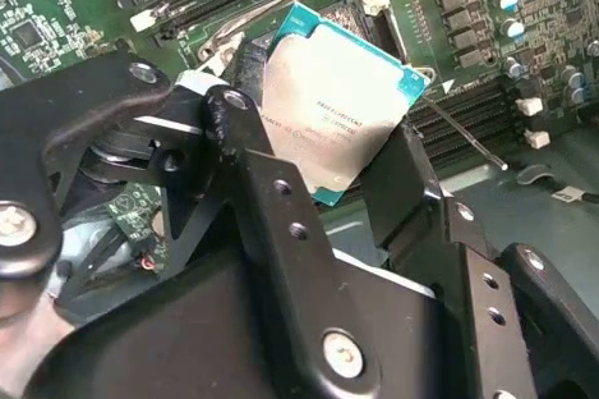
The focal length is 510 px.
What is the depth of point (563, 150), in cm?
26.9
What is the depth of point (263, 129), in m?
0.108
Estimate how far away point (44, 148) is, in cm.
7.3
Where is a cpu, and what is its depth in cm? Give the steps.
Position in the image: (332, 118)
Edges: (263, 75), (383, 143)
Apparent size = sqrt((383 - 263)**2 + (143 - 75)**2) = 138 px
Actual size ~ 4.1 cm
Depth = focal length * actual size / apparent size = 510 * 4.1 / 138 = 15.2 cm
